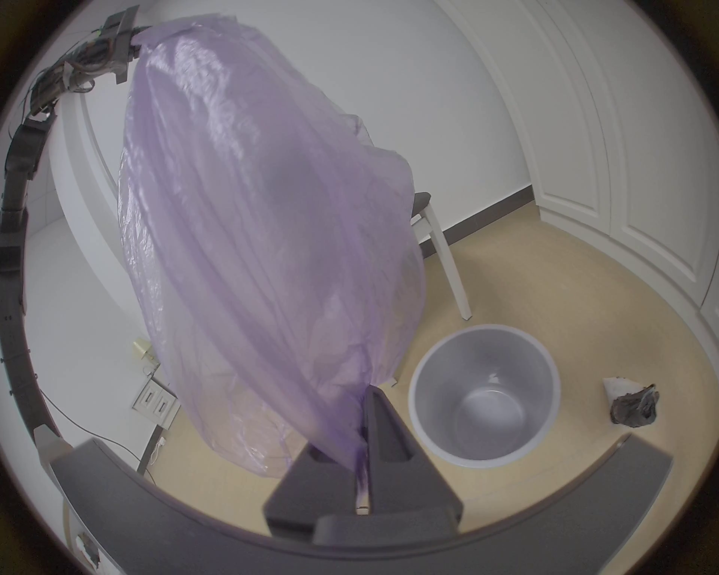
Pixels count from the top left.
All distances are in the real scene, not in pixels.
### Tell me the distance between the point at [431, 132] and the point at [443, 149].
Best guess: 9.6 centimeters.

### What is the depth value of the point at [446, 343]?
32.8 centimeters or so.

### Quick one: how much further out is the point at [443, 149] than the point at [508, 337]?
46.6 centimeters farther.

### From where the camera sits, does the point at [504, 380] lie nearer than the point at [431, 132]? Write 1 for yes and 0 for no.
1

### What distance separates the point at [446, 343] from the point at [504, 380]?
I'd say 19.3 centimeters.

### Of the point at [517, 352] and the point at [430, 249], which has the smaller depth?
Closer: the point at [517, 352]

### Measure the point at [517, 352] to the point at [508, 337], straight line.
Roughly 3.4 centimeters.

